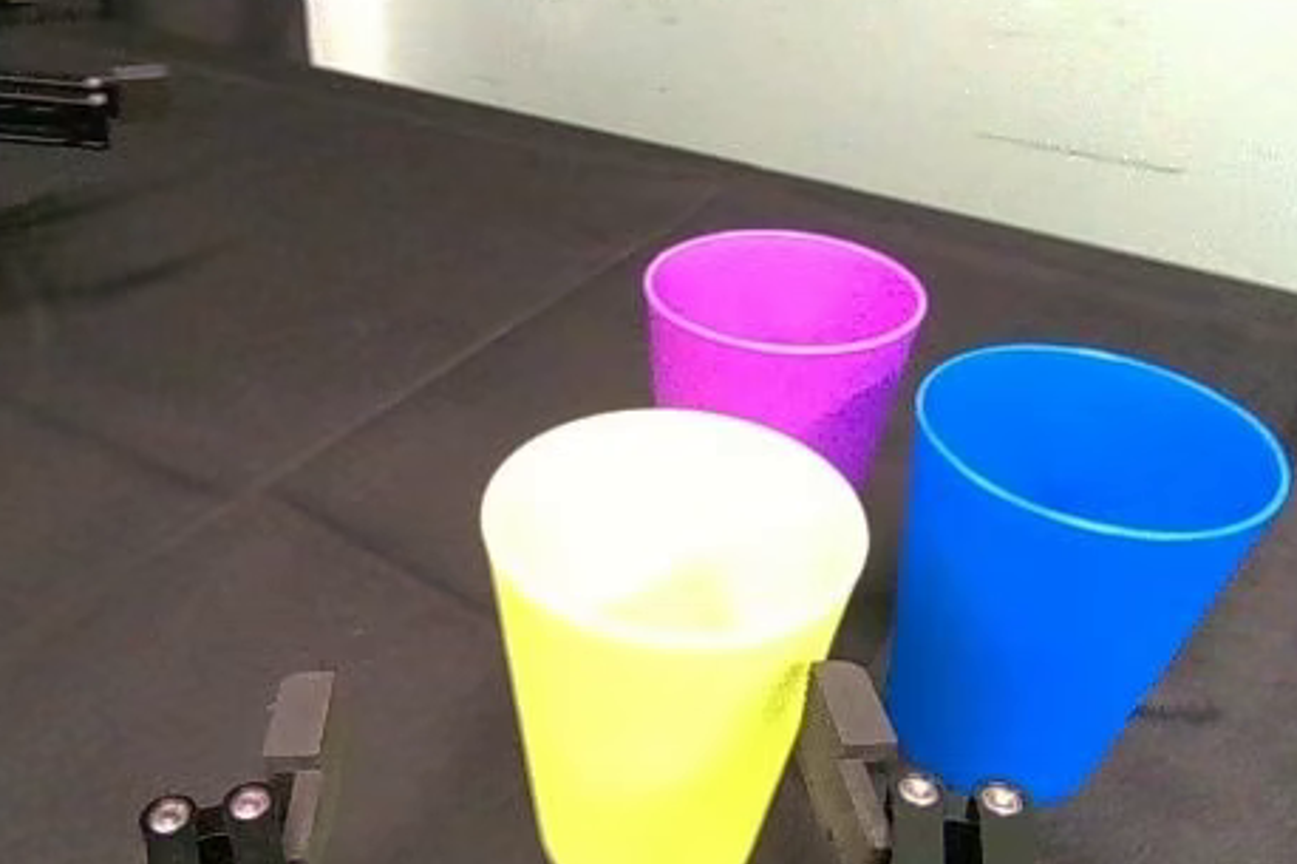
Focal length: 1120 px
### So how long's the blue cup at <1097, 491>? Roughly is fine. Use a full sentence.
End to end, the blue cup at <1097, 491> spans about 4 inches.

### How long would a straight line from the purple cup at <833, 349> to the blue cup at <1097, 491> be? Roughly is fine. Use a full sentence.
Measured point to point, the purple cup at <833, 349> and the blue cup at <1097, 491> are 3 inches apart.

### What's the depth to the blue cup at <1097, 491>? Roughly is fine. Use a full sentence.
In this image, the depth of the blue cup at <1097, 491> is roughly 9 inches.

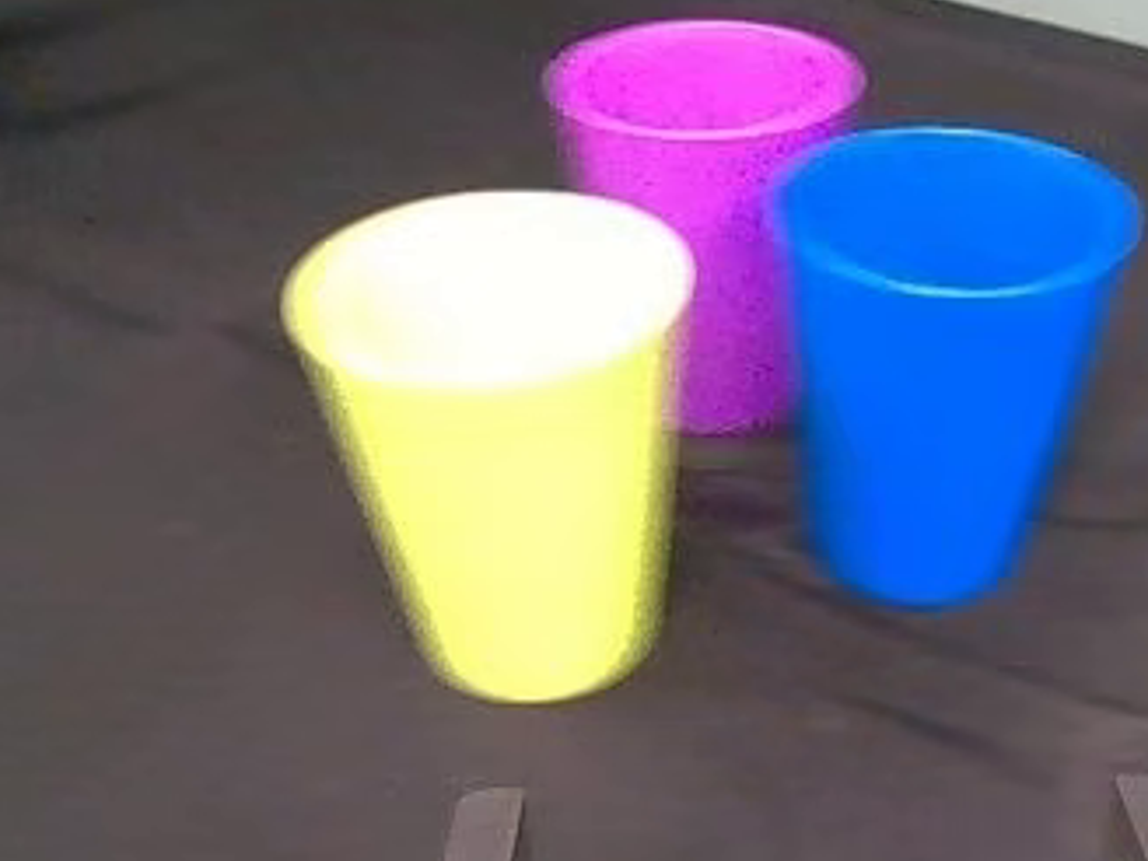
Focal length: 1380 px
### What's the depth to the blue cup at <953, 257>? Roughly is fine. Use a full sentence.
In this image, the depth of the blue cup at <953, 257> is roughly 11 inches.

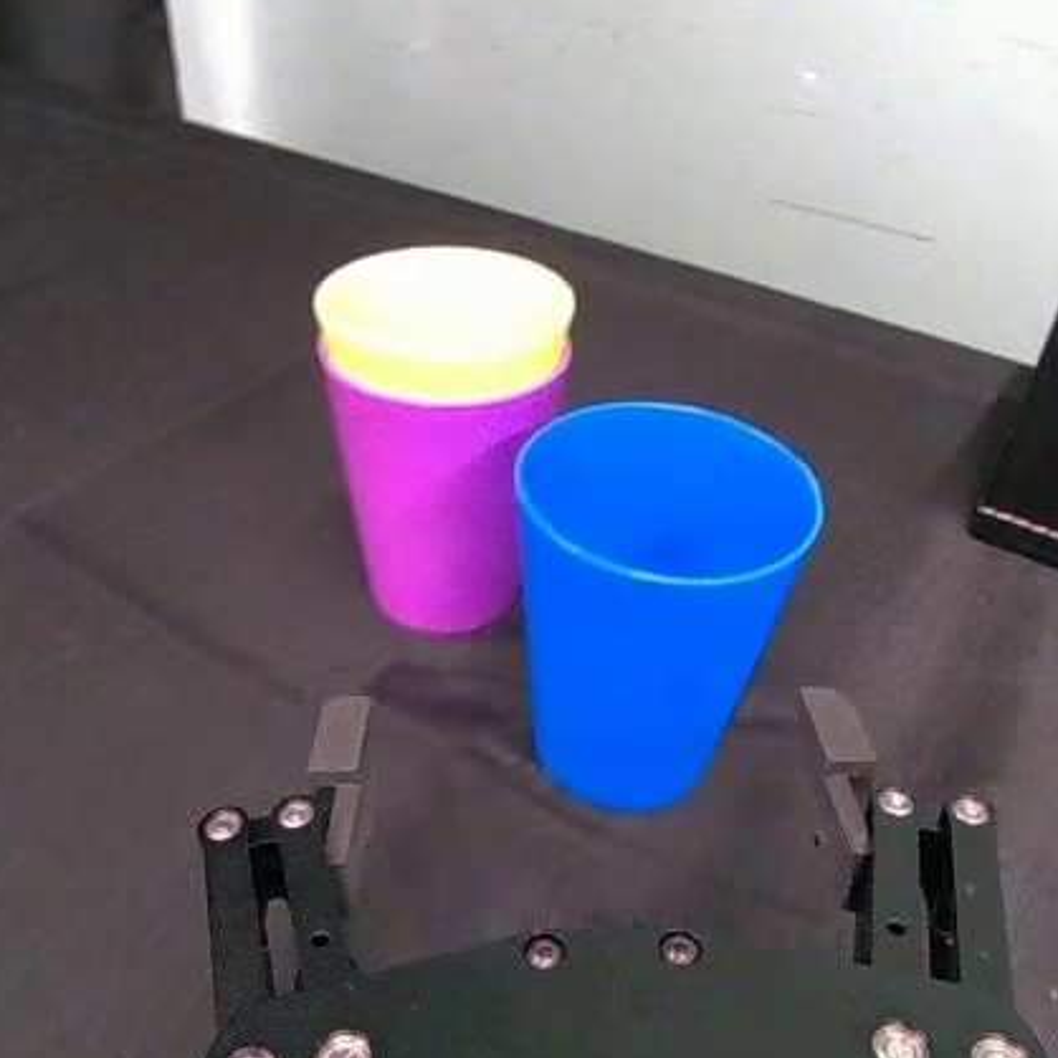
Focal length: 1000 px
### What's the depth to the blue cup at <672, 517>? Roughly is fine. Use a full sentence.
In this image, the depth of the blue cup at <672, 517> is roughly 10 inches.

